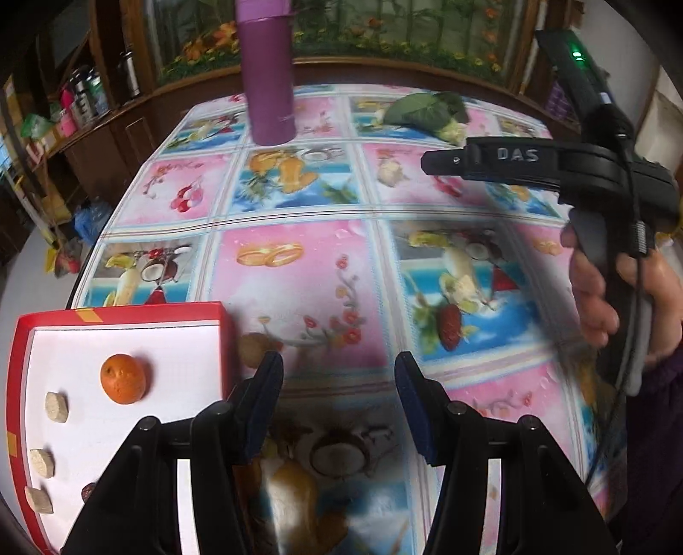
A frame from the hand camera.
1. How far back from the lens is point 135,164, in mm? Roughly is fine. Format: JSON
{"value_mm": 922}
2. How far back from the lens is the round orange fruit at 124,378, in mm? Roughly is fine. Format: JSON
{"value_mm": 111}
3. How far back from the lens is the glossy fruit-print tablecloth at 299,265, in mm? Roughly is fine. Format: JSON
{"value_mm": 197}
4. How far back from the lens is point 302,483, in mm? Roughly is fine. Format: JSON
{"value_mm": 119}
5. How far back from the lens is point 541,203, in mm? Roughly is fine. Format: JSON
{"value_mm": 268}
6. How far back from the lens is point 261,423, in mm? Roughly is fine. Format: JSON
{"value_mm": 81}
